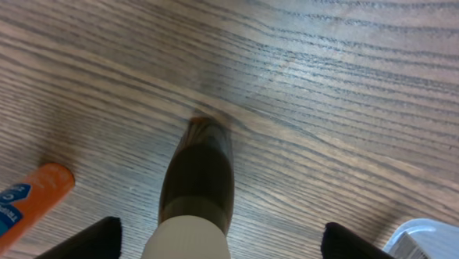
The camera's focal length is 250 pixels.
Operator: Give the distance from the end effector fingertips to the bottle near (186, 255). Roughly is fine.
Robot: It's 3 cm.
Operator: sideways move needed to align with the orange Redoxon tube? Roughly is fine.
Robot: 11 cm to the left to line up with the orange Redoxon tube.
Operator: Is the gripper going to be short of the orange Redoxon tube even after moving 1 cm in the direction it points?
Robot: Yes
